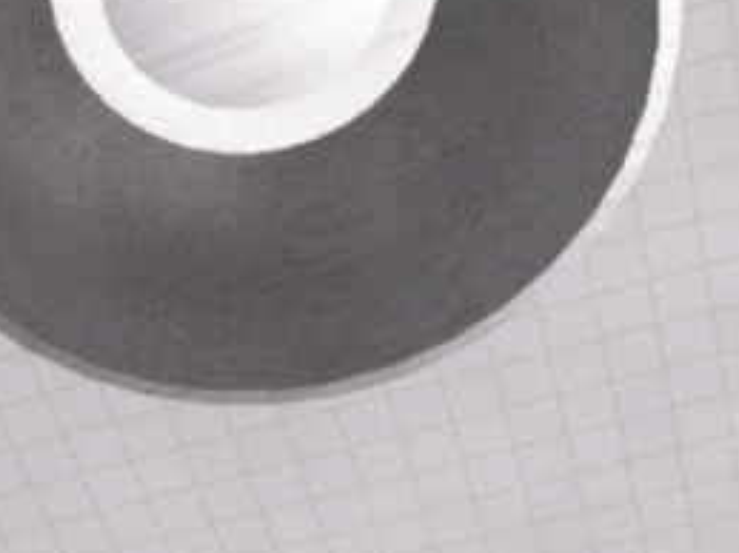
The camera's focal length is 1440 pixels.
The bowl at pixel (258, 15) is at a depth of 253 millimetres.
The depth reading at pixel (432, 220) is 260 millimetres.
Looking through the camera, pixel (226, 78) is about 259 millimetres away.
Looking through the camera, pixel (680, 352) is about 312 millimetres away.
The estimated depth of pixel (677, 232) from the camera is 295 millimetres.
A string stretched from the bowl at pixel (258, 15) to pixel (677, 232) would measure 98 millimetres.
